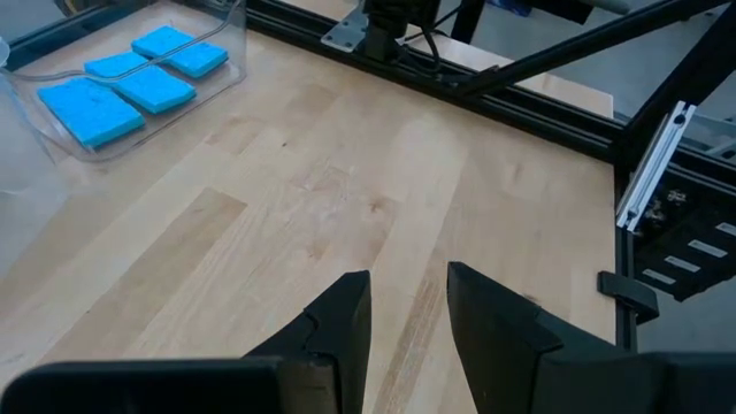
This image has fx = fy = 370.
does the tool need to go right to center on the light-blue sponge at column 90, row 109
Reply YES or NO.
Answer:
NO
